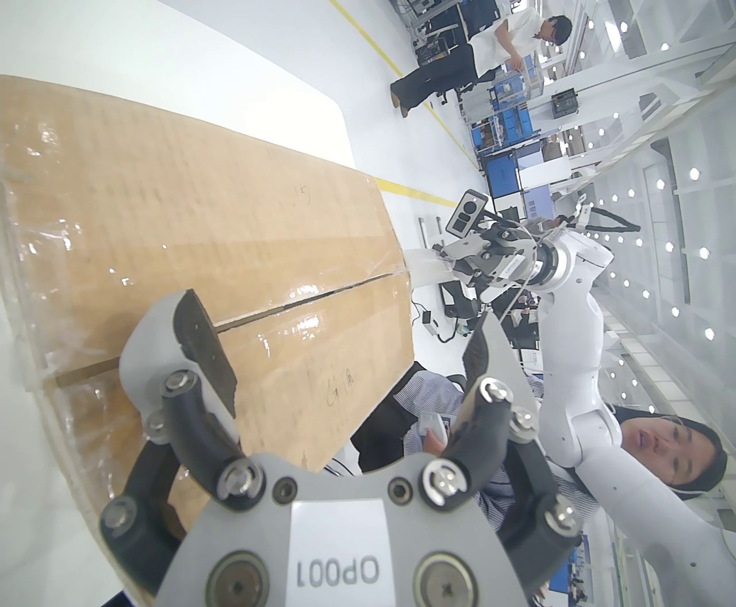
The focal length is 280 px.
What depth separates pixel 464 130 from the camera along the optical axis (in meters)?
6.11

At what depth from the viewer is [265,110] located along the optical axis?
42.9 centimetres

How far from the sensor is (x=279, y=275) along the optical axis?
18.1cm

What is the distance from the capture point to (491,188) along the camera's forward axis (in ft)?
22.23

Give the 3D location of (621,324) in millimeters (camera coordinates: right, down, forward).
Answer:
(5792, 538, 5528)

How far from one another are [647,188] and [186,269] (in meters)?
8.11

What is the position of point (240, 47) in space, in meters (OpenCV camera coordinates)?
(-0.169, -0.387, 0.399)

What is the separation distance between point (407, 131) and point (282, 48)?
1.99 meters

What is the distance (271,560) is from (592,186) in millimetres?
8899

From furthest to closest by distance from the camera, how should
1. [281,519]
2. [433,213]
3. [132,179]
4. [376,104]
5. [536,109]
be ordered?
[536,109], [433,213], [376,104], [132,179], [281,519]

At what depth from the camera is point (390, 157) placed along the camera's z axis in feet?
8.44

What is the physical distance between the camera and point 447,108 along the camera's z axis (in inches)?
199.24

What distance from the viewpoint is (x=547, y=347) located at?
0.43 m

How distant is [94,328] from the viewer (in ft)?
0.31

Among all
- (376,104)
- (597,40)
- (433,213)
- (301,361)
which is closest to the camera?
(301,361)

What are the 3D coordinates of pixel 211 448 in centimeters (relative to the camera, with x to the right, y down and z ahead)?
(-3.4, 3.6, 6.6)

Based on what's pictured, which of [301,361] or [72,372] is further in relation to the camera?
[301,361]

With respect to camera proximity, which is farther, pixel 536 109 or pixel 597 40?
pixel 536 109

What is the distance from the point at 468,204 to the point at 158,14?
471 mm

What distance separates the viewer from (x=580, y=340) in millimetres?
390

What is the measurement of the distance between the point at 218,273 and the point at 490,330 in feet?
0.44

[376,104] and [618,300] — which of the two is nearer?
[376,104]

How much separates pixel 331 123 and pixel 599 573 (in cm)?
670.8
